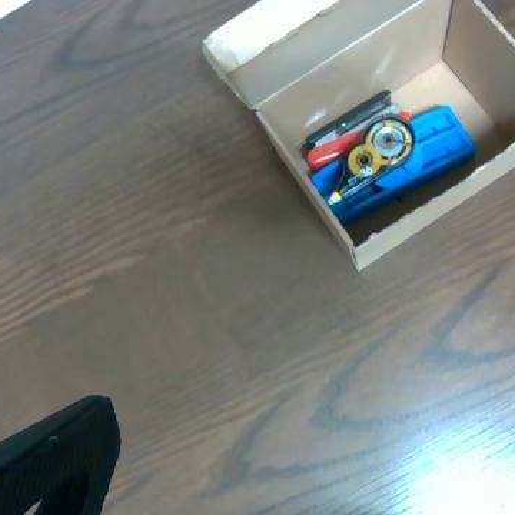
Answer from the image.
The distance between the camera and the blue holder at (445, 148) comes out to 41.2 centimeters.
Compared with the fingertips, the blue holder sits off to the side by 10.5 centimeters to the right.
